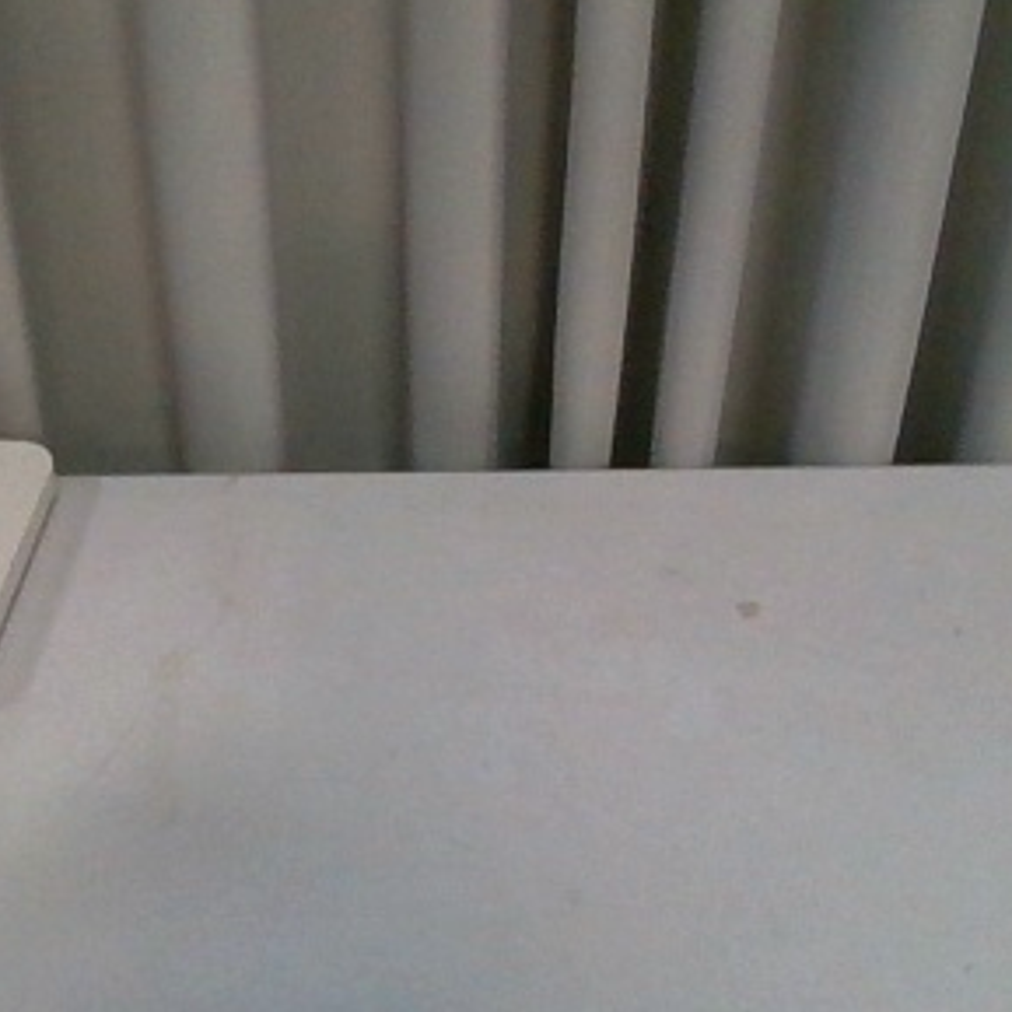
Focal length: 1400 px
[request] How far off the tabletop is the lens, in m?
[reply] 0.334
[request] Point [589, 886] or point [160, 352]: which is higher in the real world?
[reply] point [160, 352]
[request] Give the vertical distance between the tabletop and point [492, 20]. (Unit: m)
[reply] 0.191
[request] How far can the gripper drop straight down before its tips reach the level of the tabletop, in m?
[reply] 0.265
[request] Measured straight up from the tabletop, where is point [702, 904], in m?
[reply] 0.000
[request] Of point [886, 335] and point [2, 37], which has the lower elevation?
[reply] point [886, 335]
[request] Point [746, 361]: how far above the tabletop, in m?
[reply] 0.037
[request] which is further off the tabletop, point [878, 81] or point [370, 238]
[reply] point [878, 81]
